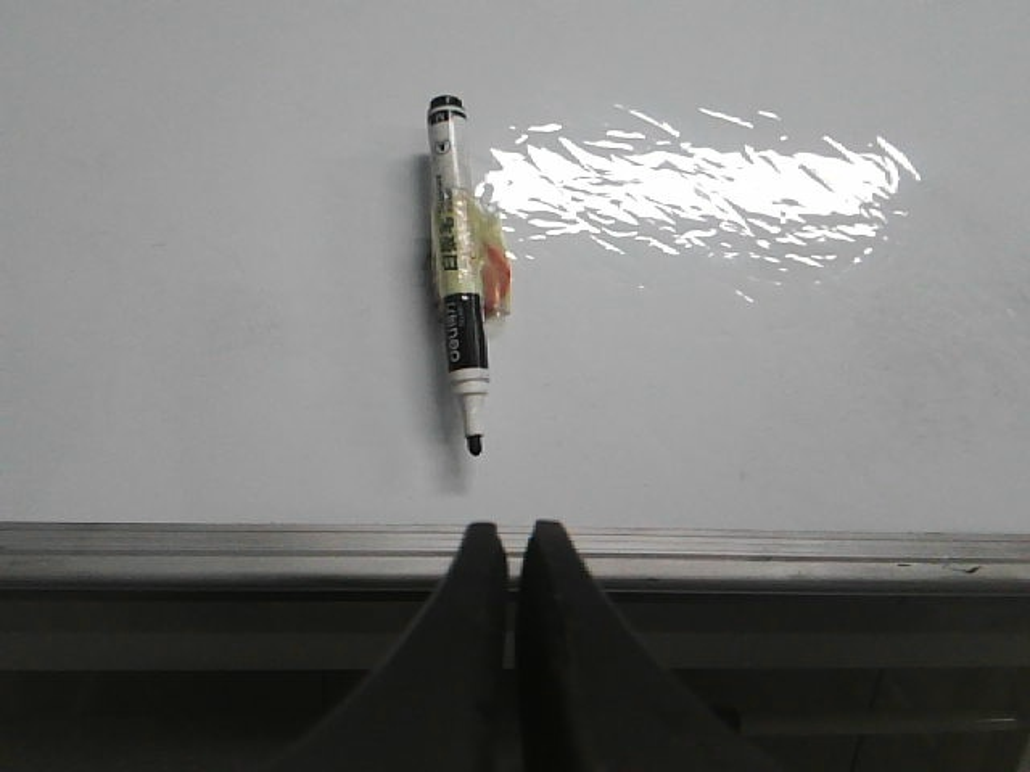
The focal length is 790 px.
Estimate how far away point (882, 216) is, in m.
0.341
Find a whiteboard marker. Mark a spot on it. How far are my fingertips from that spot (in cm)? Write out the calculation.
Where the fingertips would meet: at (513, 579), depth ≈ 11.6 cm
Whiteboard marker: at (459, 280), depth ≈ 28.1 cm
Ahead = object depth − fingertip depth = 28.1 − 11.6 = 16.5 cm
Right of the fingertips ≈ -2.0 cm
Down from the fingertips ≈ -5.9 cm
Total distance = √(ahead² + right² + down²) = √(16.5² + (-2.0)² + (-5.9)²) = 17.6 cm
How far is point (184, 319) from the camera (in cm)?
29.1
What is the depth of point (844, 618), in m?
0.299
